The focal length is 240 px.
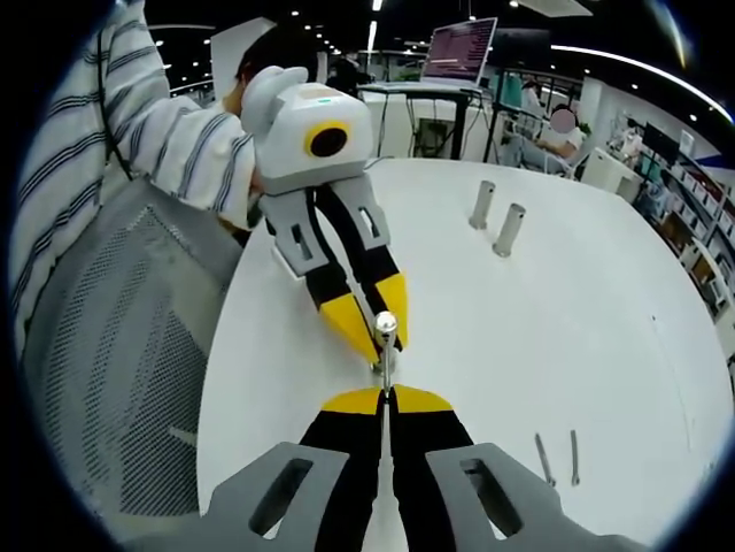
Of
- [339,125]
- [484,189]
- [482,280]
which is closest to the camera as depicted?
[339,125]

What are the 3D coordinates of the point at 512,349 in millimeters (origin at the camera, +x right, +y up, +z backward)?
(118, -62, -186)

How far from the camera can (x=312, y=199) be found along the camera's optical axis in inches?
6.41

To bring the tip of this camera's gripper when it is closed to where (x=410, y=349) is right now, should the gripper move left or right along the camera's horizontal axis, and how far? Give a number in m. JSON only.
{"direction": "right", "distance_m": 0.021}

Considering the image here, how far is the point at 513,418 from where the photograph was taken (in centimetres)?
14.3

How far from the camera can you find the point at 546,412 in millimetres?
142

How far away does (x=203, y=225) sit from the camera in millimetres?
229

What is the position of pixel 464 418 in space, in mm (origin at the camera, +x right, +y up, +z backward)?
(62, -101, -148)

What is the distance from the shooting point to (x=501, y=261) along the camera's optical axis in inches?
10.35

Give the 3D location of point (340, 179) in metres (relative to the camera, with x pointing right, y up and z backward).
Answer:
(-0.029, 0.072, -0.165)

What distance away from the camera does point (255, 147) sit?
0.411ft

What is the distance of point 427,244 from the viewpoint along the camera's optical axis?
0.279 m

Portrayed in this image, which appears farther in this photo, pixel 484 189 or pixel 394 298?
pixel 484 189

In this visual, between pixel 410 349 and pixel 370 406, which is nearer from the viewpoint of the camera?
pixel 370 406

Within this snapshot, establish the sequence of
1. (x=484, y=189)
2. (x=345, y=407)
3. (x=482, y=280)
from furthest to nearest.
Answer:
(x=484, y=189), (x=482, y=280), (x=345, y=407)

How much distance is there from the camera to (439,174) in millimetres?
430

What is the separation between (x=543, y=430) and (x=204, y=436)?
269 mm

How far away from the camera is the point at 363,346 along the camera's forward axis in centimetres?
14.0

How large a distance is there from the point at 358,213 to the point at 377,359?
9.8 centimetres

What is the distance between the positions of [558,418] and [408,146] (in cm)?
189.9

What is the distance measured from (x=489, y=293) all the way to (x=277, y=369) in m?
0.210

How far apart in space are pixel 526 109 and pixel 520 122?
0.852 meters

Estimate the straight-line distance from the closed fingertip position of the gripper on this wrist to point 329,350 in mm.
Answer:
76

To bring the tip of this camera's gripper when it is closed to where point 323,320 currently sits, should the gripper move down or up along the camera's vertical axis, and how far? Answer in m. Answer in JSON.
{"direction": "up", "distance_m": 0.025}

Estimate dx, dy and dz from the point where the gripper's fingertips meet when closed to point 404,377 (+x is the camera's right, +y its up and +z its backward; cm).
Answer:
(1.5, -1.3, -4.7)

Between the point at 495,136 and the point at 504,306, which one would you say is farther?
the point at 495,136

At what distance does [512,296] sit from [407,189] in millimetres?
243
